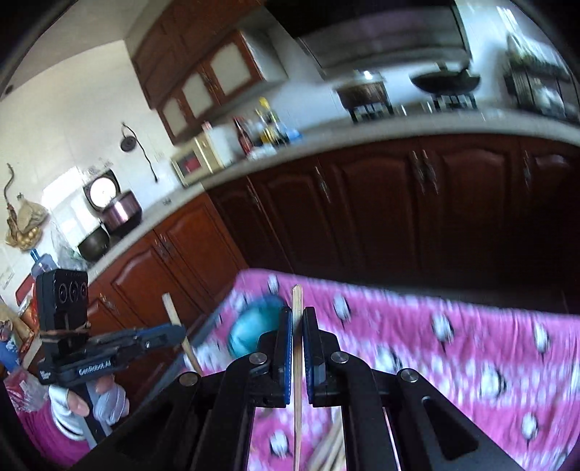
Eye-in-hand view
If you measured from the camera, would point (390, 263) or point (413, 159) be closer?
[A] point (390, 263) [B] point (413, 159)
B
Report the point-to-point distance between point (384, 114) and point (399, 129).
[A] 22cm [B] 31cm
B
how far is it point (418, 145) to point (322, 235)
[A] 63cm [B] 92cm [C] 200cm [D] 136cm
A
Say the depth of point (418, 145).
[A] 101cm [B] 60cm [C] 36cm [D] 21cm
B
